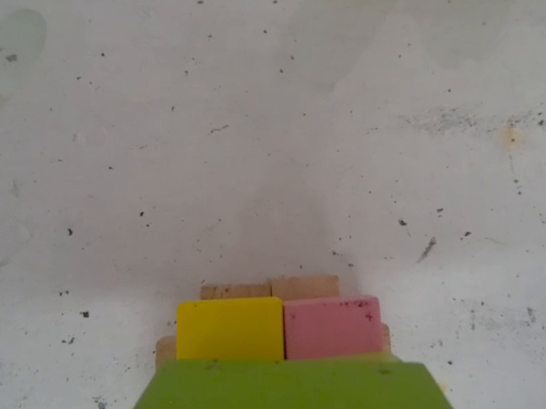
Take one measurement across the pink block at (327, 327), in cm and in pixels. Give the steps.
Physical size: about 2.8 cm
Opposite edges: (284, 331), (382, 324)
Apparent size = sqrt((382 - 284)^2 + (331 - 324)^2) = 98 px
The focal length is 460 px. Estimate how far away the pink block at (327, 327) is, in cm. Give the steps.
Depth = focal length * physical size / apparent size = 460 * 2.8 / 98 = 13.1 cm
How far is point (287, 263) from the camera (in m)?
0.18
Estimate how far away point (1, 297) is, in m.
0.16
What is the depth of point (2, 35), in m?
0.18
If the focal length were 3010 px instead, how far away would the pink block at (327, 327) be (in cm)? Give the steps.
Depth = focal length * physical size / apparent size = 3010 * 2.8 / 98 = 86.0 cm
